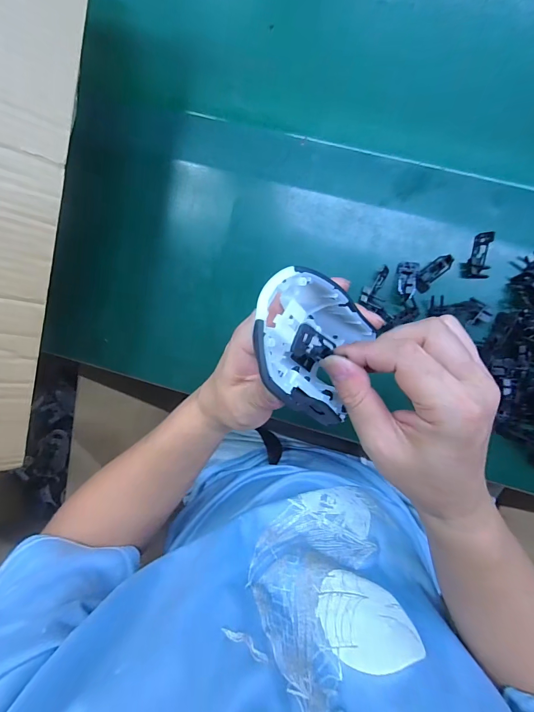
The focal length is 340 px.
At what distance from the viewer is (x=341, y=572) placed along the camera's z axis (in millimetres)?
279

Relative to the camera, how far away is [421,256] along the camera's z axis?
1.188ft

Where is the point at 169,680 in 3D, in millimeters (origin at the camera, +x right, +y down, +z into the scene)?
(-54, 178, 189)

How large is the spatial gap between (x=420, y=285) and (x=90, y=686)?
400 mm

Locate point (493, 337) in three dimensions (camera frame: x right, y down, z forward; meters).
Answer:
(0.235, -0.019, 0.357)

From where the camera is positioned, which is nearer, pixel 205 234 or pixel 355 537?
pixel 355 537

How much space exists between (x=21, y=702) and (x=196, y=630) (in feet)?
0.291

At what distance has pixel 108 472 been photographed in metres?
0.322

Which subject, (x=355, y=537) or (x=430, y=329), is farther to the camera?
(x=355, y=537)

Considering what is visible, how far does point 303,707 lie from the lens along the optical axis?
204 millimetres

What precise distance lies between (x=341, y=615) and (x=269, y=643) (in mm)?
56

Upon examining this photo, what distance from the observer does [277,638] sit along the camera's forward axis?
0.235 m

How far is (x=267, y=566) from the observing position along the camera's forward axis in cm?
29.2

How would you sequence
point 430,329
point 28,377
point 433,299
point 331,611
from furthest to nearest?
point 433,299
point 28,377
point 331,611
point 430,329

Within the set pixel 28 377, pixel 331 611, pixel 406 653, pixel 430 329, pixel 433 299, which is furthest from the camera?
pixel 433 299

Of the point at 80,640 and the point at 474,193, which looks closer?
the point at 80,640

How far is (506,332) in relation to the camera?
348mm

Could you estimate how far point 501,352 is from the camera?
350 millimetres

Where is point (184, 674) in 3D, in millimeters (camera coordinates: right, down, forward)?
(-46, 178, 193)

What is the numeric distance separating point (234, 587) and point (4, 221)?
1.091 ft

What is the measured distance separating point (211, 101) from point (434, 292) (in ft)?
1.019

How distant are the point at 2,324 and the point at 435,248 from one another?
1.358 ft

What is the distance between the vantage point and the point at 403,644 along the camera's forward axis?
0.227 m
